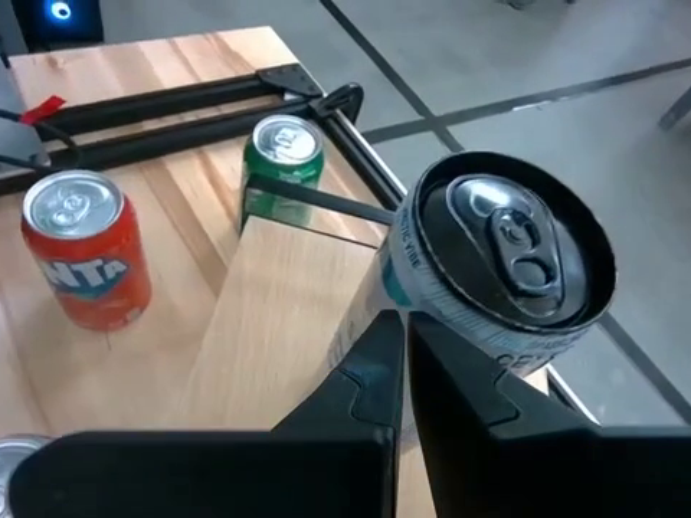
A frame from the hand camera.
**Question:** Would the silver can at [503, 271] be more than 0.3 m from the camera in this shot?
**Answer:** No.

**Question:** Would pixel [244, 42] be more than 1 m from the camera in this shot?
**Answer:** No.

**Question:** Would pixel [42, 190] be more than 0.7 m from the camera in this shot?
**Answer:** No.

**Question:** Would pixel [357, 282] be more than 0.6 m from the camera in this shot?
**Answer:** No.

